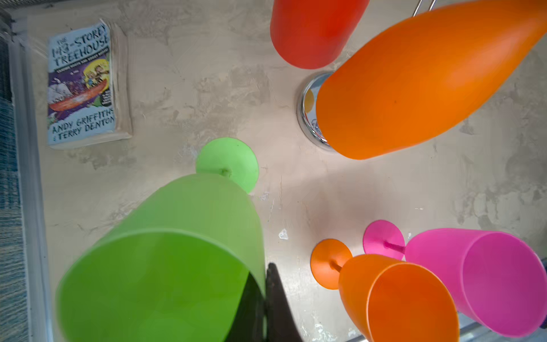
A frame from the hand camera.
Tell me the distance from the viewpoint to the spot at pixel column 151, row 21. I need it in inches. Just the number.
15.1
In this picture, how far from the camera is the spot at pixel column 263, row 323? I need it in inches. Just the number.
2.5
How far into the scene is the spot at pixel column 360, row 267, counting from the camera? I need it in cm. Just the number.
19.7
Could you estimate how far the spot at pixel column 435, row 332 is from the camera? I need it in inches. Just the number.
6.9
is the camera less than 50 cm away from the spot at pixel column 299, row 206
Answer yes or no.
Yes
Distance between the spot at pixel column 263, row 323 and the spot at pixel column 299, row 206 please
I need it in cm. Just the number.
28.4
